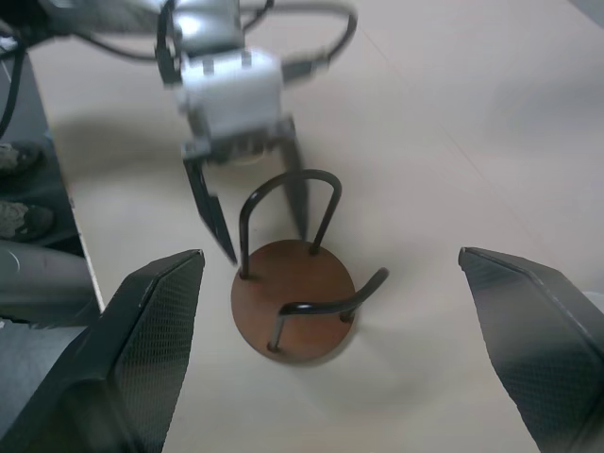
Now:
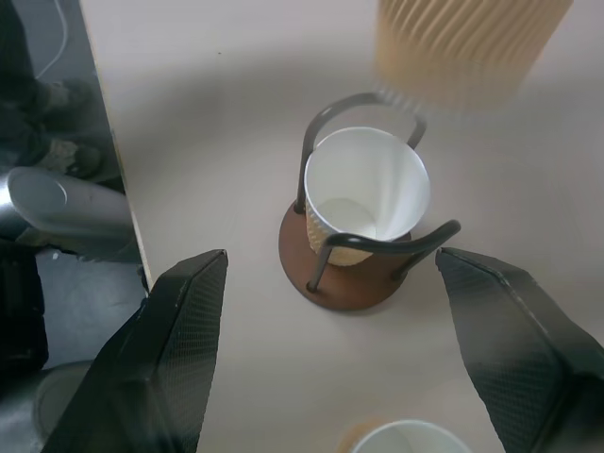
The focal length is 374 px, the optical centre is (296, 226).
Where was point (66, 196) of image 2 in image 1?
[19, 265]
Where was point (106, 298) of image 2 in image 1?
hidden
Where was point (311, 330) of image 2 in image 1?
[273, 384]
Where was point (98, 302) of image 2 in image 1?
hidden
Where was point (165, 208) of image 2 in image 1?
[124, 274]
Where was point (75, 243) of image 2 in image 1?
[27, 313]
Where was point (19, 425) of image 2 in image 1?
out of view
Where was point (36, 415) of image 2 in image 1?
out of view
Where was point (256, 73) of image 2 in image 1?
hidden
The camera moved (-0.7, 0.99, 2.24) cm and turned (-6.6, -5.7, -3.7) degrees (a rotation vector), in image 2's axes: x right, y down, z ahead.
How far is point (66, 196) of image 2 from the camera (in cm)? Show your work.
In image 1: (19, 265)
Lens distortion: small
With the camera's turn undone = (19, 265) rotated by (6.6, 5.7, 3.7) degrees = (73, 205)
Parallax in y = 205 - 196 = 9 px, too small to triangulate
Estimated depth ≈ 42.4 cm
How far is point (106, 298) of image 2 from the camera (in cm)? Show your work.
In image 1: hidden, so can't triangulate
Estimated depth ≈ 98.9 cm
